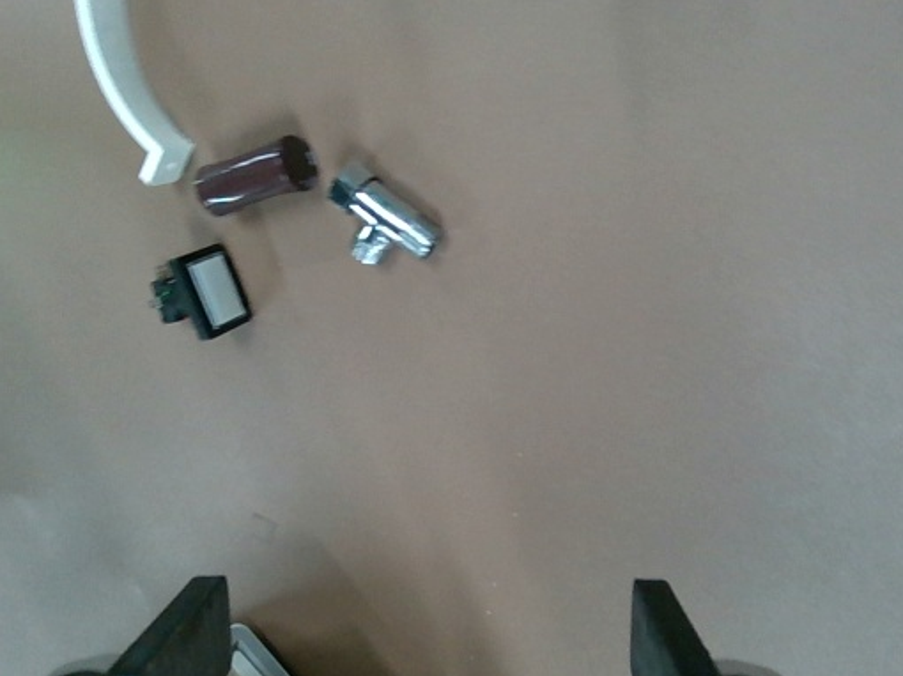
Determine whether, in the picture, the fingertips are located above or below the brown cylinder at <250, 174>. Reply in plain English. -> In the picture, the fingertips are below the brown cylinder at <250, 174>.
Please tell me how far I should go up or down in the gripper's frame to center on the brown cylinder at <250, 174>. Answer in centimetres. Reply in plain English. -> The gripper's vertical error to the brown cylinder at <250, 174>, expressed in its own frame, is 13.9 cm up.
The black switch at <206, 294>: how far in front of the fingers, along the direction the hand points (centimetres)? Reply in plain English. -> The along-axis distance from the fingertips to the black switch at <206, 294> works out to 23.9 cm.
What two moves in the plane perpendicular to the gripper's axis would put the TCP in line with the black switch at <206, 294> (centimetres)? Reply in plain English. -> Before approaching the black switch at <206, 294>, the arm must first move 14.4 cm to the left and 7.8 cm up.
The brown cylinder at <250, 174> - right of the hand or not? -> no
